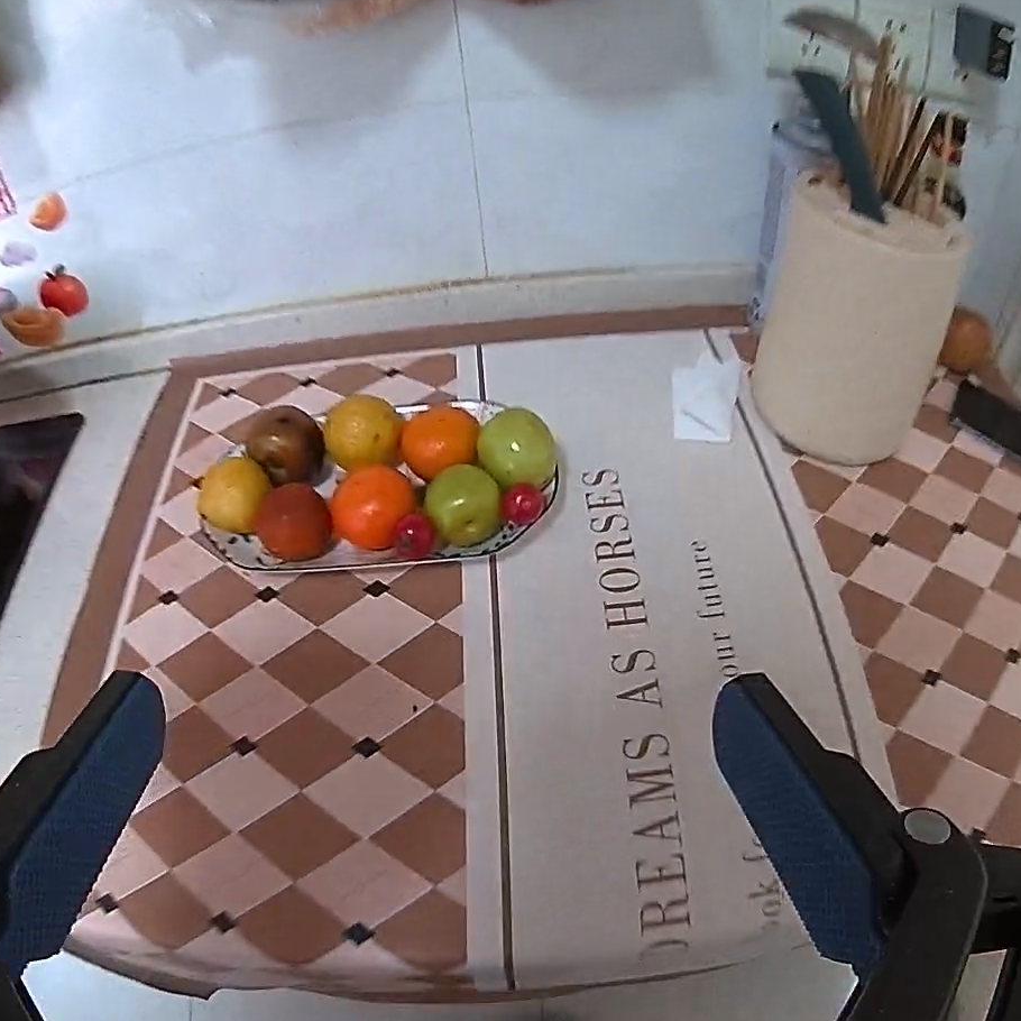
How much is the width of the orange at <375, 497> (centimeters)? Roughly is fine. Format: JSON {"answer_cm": 5}
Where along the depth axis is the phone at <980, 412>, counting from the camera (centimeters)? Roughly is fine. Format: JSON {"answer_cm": 52}
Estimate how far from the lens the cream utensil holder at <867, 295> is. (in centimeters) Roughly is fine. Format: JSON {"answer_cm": 40}
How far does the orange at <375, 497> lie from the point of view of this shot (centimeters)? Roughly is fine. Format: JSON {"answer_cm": 48}
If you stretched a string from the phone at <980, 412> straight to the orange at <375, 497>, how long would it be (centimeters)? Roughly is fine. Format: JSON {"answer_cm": 57}
